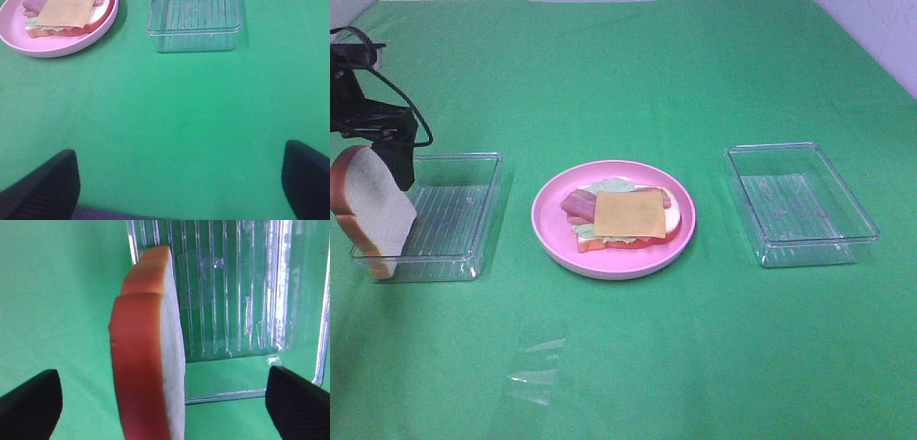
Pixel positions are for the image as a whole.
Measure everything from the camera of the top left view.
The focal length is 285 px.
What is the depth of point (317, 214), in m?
0.10
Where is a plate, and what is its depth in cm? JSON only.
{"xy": [7, 27], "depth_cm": 48.6}
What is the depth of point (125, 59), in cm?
44.1
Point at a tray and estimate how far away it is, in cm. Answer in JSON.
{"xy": [193, 33], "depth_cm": 40.2}
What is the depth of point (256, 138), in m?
0.35
